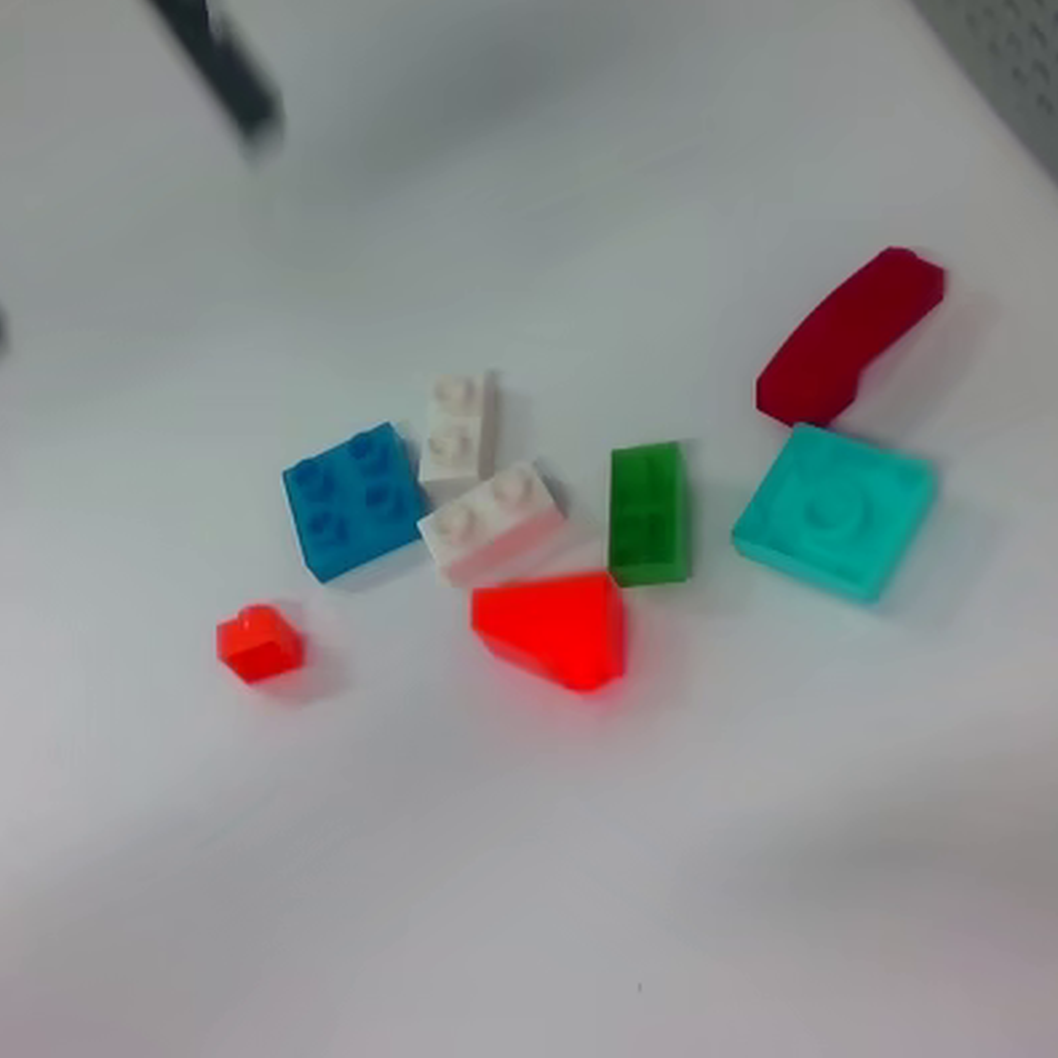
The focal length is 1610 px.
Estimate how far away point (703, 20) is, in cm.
44.9
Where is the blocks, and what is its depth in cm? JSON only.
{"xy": [551, 623], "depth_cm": 35.1}
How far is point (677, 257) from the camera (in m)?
0.41
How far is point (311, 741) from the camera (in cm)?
37.9
